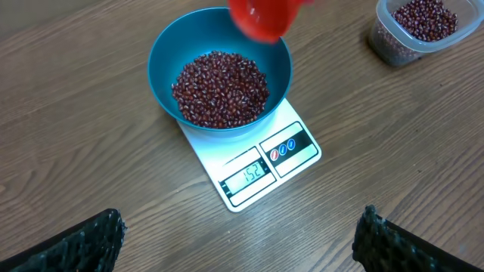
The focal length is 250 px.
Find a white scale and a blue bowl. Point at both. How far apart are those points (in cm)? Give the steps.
White scale: pixel (251, 162), depth ≈ 33.3 cm
Blue bowl: pixel (204, 32), depth ≈ 33.4 cm
Gap in the image plane ≈ 18.7 cm
Depth gap = 33.4 - 33.3 = 0.1 cm
Distance = √(gap in the image plane² + depth gap²) = √(18.7² + 0.1²) = 18.7 cm
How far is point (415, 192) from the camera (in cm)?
34.9
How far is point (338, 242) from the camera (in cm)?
32.2
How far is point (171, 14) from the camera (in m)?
0.44
